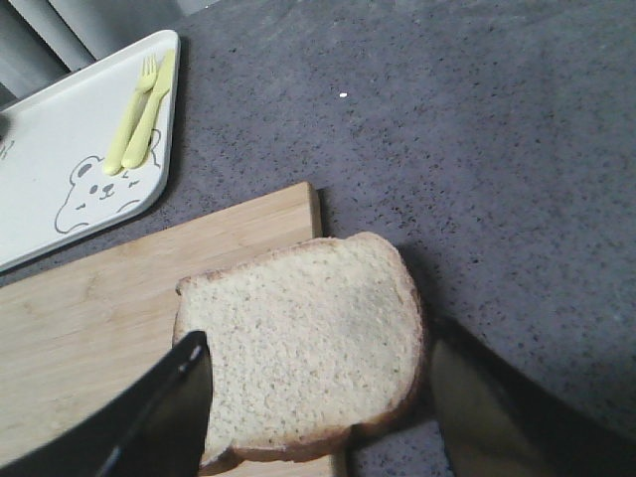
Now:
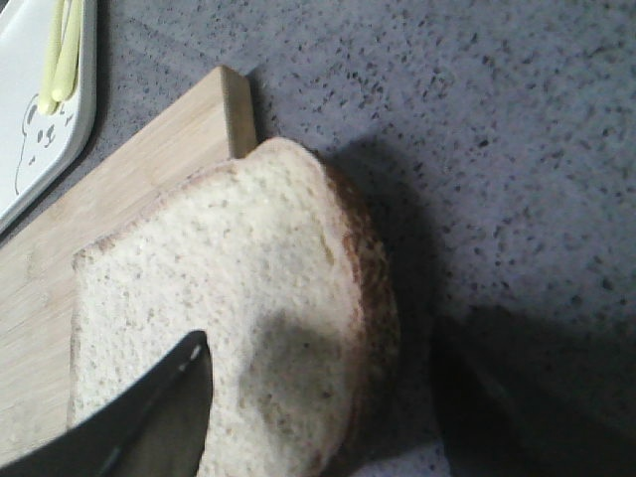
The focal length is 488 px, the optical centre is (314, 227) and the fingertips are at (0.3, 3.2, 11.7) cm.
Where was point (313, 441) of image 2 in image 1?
[387, 394]
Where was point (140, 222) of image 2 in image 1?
[251, 265]
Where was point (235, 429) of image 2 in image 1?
[331, 390]
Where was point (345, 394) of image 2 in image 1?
[410, 369]
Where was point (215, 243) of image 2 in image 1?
[317, 284]
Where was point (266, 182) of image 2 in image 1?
[358, 254]
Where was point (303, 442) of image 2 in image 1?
[380, 395]
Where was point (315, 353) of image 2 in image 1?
[390, 349]
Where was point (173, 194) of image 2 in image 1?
[284, 251]
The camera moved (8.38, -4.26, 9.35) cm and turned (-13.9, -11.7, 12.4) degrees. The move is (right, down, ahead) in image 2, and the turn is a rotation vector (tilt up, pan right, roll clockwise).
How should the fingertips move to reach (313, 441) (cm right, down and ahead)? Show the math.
Match in image 1: (387, 394)
Lens distortion: small
With the camera's turn undone = (387, 394) rotated by (13.9, 11.7, -12.4) degrees = (510, 246)
Disparity in x = 510 - 313 = 197 px
Pixels from centre = 510 - 314 = 196 px
Depth = (focal length * move right - pixels from centre * move ahead) / disparity = (488 * 8.38 - 196 * 9.35) / 197 = (4089.44 - 1832.6) / 197 = 2256.84 / 197 = 11.5 cm
Right of the camera = (x - centre x) * depth / focal length = (313 - 314) * 11.5 / 488 = 0.0 cm
Down from the camera = (y - centre y) * depth / focal length = (441 - 227) * 11.5 / 488 = 5.0 cm
Offset = (right, down, depth) - fingertips = (0.0, 5.0, 11.5) - (0.3, 3.2, 11.7) = (-0.3, 1.8, -0.2) cm
Between the fingers? maybe
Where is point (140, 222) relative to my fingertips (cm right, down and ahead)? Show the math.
Match in image 1: (251, 265)
Lens distortion: small
With the camera's turn undone = (251, 265) rotated by (13.9, 11.7, -12.4) degrees = (347, 148)
Disparity in x = 347 - 140 = 207 px
Pixels from centre = 347 - 314 = 33 px
Depth = (focal length * move right - pixels from centre * move ahead) / disparity = (488 * 8.38 - 33 * 9.35) / 207 = (4089.44 - 308.55) / 207 = 3780.89 / 207 = 18.3 cm
Right of the camera = (x - centre x) * depth / focal length = (140 - 314) * 18.3 / 488 = -6.5 cm
Down from the camera = (y - centre y) * depth / focal length = (222 - 227) * 18.3 / 488 = -0.2 cm
Offset = (right, down, depth) - fingertips = (-6.5, -0.2, 18.3) - (0.3, 3.2, 11.7) = (-6.8, -3.4, 6.6) cm
Between the fingers? no
